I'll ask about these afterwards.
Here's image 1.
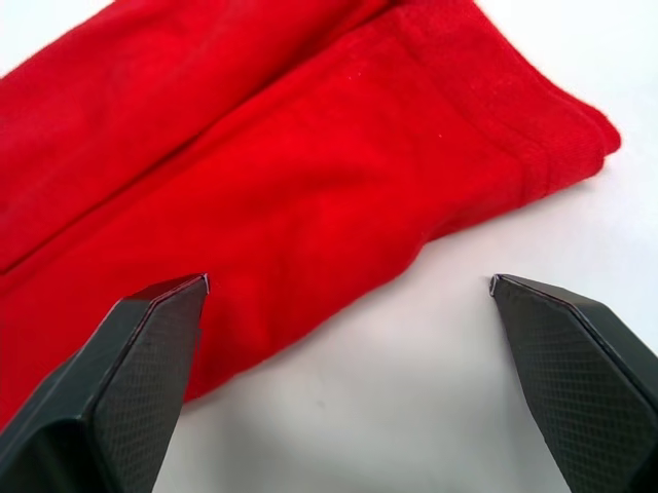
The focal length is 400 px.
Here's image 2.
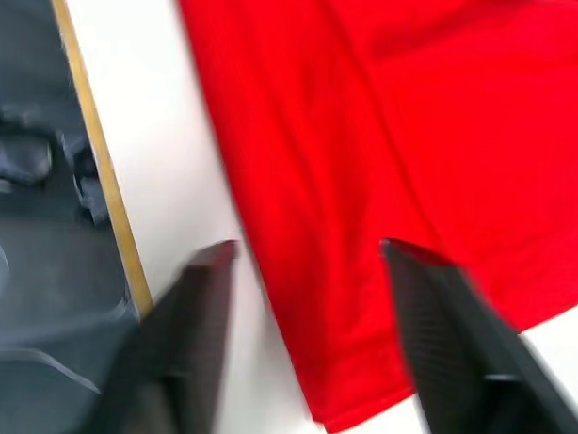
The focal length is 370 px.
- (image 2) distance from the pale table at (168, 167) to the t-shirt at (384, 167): 8.5cm.
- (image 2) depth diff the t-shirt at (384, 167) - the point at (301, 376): 2.9cm.
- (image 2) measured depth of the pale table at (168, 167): 13.9cm.
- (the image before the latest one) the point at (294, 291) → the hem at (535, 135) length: 7.1cm.
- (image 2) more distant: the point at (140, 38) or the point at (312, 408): The point at (140, 38).
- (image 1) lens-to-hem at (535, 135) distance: 9.9cm.
